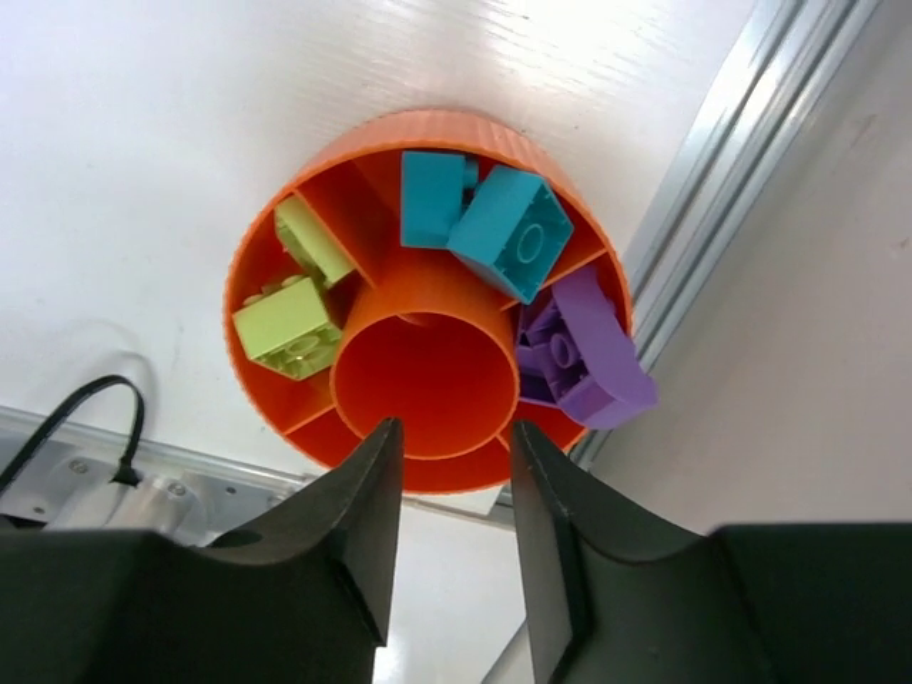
Question: Forward distance along the gripper's pointing direction, fingertips to the central cup near (453,391)?
Answer: 55mm

Question: Hey, is the hand aimed at the central cup near (453,391) to within about 30mm?
Answer: No

